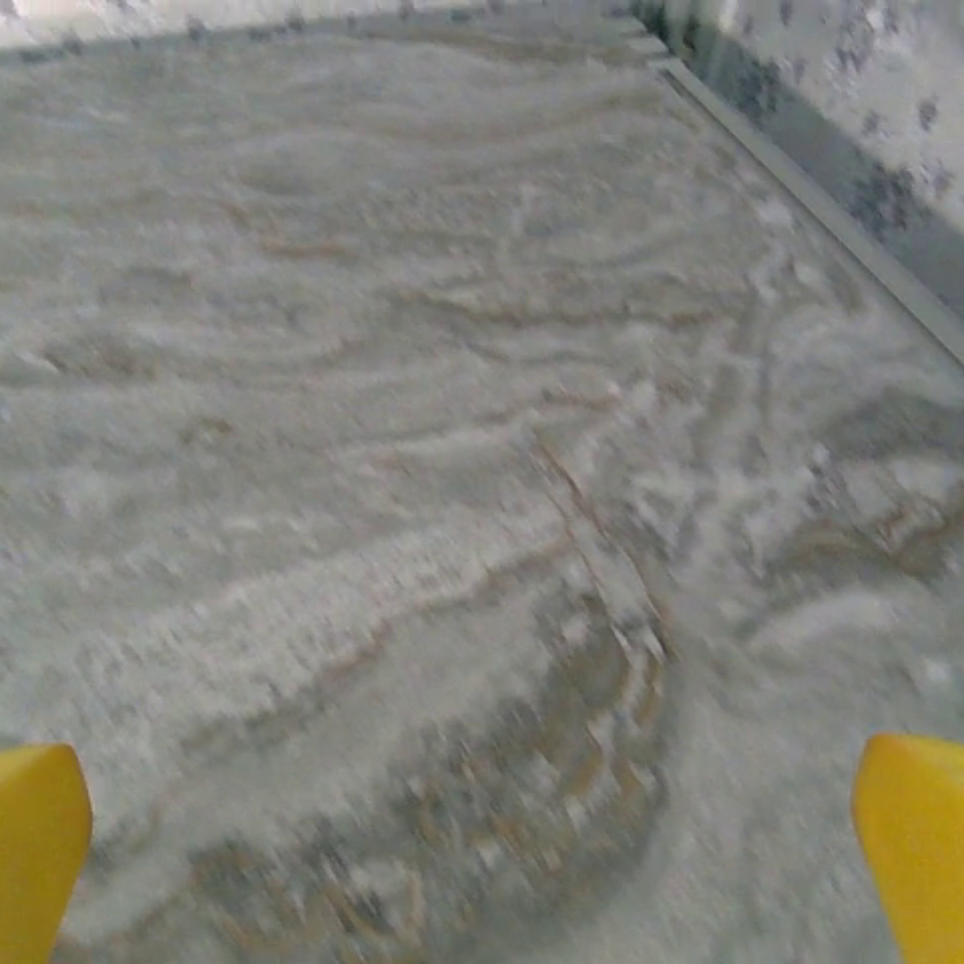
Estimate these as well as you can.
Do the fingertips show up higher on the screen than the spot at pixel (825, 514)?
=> no
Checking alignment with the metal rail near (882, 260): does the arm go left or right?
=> right
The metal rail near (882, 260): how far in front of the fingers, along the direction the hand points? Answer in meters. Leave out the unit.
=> 0.235
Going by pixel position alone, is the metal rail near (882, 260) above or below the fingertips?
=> above
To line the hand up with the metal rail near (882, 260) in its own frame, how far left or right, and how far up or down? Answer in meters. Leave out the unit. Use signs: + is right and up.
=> 0.159, 0.022
